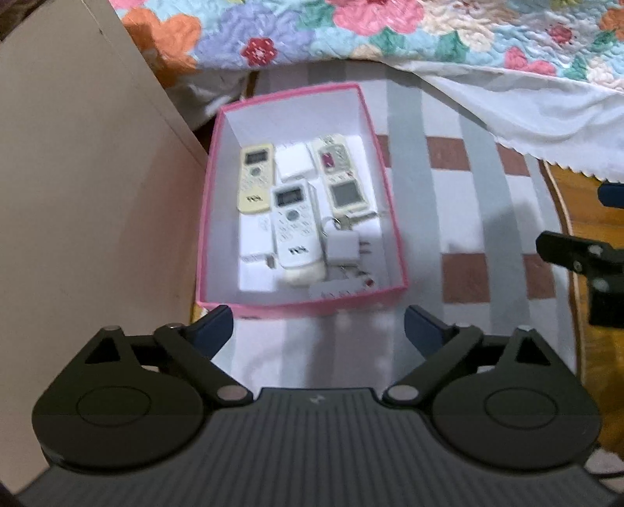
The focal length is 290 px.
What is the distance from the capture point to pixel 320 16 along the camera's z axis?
31.2 centimetres

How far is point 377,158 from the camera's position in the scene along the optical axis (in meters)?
0.316

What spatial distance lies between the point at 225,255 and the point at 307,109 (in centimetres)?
23.3

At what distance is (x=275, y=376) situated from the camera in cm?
32.5

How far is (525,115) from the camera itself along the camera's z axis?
0.367m

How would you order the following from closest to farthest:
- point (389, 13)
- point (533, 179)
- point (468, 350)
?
point (468, 350), point (389, 13), point (533, 179)

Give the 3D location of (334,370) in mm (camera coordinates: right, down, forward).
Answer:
(25, 151, 320)

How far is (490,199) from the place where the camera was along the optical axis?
373mm

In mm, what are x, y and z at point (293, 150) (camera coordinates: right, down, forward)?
(-30, -136, 415)

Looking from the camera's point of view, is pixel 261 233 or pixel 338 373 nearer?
pixel 338 373

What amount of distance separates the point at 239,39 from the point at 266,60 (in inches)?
1.95

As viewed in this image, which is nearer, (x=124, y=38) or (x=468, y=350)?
(x=468, y=350)

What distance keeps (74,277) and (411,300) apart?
361 mm

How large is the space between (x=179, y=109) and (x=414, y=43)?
1.239 feet

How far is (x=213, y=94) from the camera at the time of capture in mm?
407

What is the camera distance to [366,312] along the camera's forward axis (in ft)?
1.118

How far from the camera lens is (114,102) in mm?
214

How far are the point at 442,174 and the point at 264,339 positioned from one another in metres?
0.342

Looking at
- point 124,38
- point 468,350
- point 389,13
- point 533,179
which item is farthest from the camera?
point 533,179

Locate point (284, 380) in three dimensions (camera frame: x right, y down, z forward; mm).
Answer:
(-36, 167, 322)

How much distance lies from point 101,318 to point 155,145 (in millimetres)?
203

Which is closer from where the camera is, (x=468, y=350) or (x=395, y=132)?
(x=468, y=350)

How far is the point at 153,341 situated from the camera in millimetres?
86
